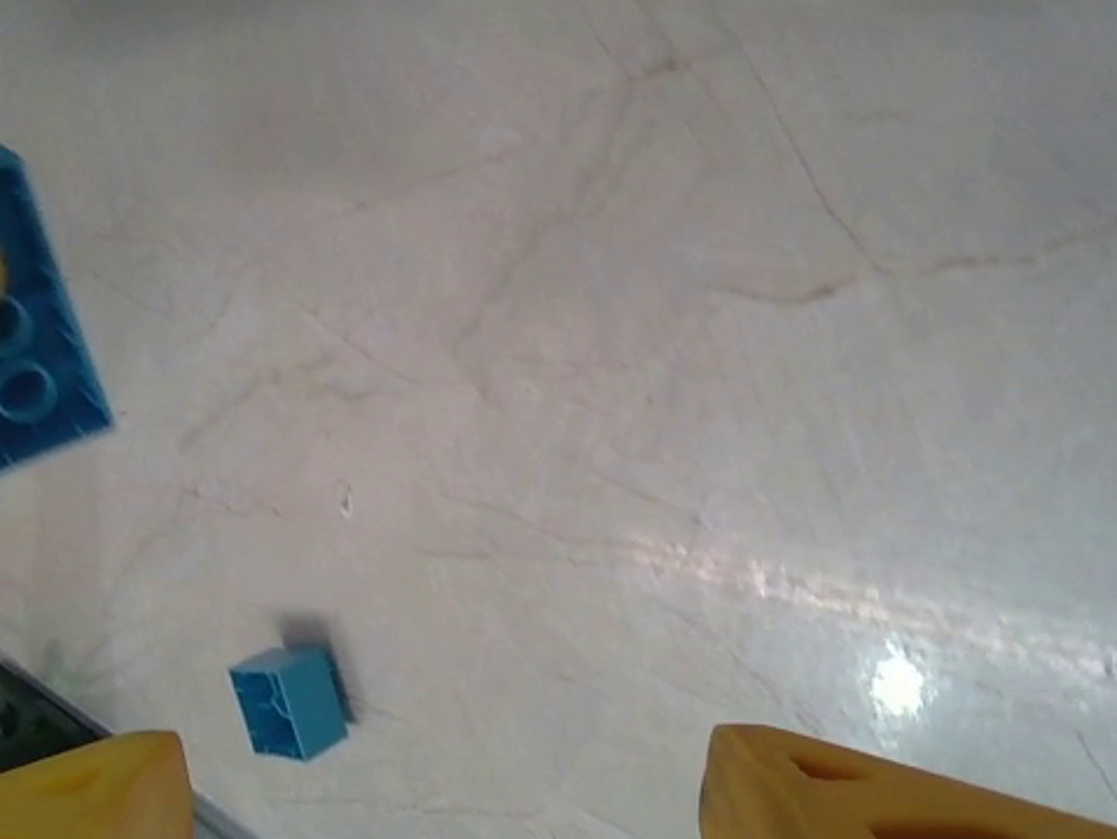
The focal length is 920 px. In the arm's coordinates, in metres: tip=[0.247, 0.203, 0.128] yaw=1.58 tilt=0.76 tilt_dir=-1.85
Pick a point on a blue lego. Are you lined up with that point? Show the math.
Blue lego: pixel (286, 688)
Spot straight below the gripper: (854, 494)
Gap right in the picture ≈ -0.160 m
Gap up in the picture ≈ -0.097 m
Picture right, in the arm's axes = (cos(yaw), sin(yaw)) = (cos(1.58), sin(1.58)) = (-0.009, 1.000)
Picture up, in the arm's axes = (-sin(yaw), cos(yaw)) = (-1.000, -0.009)
Move = gap right × picture right + gap up × picture up = -0.160 × (-0.009, 1.000) + (-0.097) × (-1.000, -0.009) = (0.098, -0.159) m
Goal = tip + move = (0.247, 0.203) + (0.098, -0.159) = (0.345, 0.044) m
Distance to move = √(0.098² + (-0.159)²) = 0.187 m
Lined up (within 0.02 m)? 0.187 ≥ 0.02, so no
